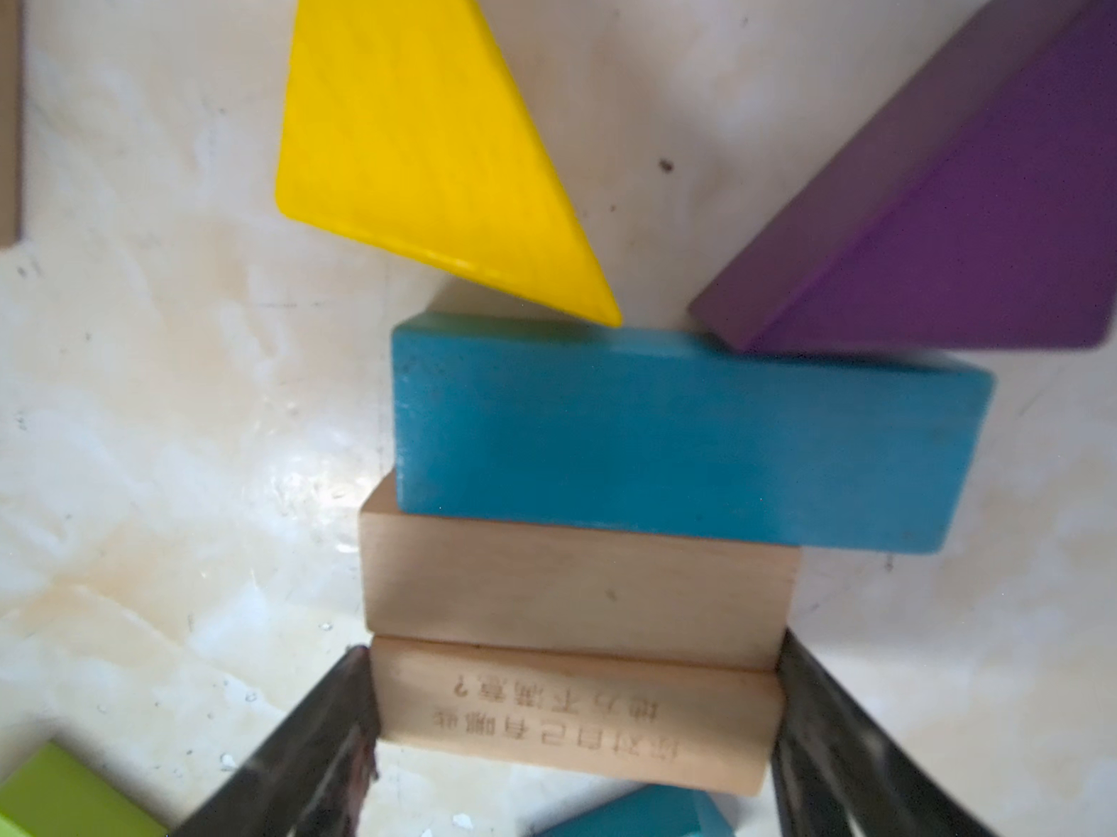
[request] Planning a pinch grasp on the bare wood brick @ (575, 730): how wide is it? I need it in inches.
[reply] 0.9 in
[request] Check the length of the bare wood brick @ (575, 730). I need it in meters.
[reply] 0.072 m
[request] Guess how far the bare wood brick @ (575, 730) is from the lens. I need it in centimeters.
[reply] 8.7 cm
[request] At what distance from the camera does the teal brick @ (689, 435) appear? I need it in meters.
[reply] 0.073 m
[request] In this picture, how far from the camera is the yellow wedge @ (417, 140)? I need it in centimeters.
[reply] 5.2 cm
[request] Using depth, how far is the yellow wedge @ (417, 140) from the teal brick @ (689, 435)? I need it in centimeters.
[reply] 5.1 cm
